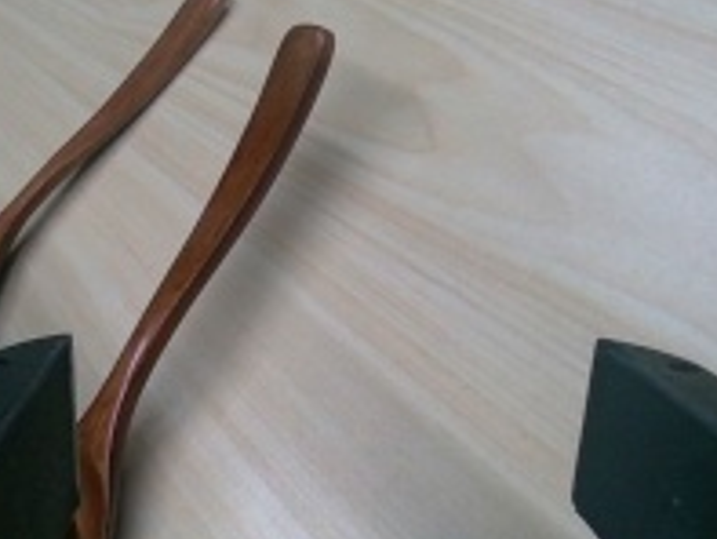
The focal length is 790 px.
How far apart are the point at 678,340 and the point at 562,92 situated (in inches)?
2.74

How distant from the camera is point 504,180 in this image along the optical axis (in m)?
0.195

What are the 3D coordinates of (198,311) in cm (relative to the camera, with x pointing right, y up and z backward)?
(-4.4, -1.1, -21.1)

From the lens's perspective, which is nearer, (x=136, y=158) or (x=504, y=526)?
(x=504, y=526)

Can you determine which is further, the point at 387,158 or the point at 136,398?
the point at 387,158

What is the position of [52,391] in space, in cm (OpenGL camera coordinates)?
(-3.5, -1.4, -8.6)

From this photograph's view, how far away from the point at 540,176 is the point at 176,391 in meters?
0.103

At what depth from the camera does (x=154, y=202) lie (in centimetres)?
23.9

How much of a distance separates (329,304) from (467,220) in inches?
1.51

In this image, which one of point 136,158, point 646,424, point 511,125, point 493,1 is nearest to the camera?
point 646,424

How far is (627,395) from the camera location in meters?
0.093

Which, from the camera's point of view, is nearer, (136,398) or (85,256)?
(136,398)

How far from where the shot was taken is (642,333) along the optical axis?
0.164 m

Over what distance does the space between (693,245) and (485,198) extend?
4.6 centimetres

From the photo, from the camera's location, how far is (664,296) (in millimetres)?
166

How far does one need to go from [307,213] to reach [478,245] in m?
0.049

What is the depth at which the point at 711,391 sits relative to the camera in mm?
87

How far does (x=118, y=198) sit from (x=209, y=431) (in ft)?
0.305

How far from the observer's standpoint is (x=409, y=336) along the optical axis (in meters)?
0.183

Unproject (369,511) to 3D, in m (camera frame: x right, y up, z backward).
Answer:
(0.002, -0.051, -0.166)

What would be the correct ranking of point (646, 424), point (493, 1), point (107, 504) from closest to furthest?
point (646, 424) → point (107, 504) → point (493, 1)

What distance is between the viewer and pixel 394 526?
6.39 inches

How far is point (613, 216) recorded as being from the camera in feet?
0.589
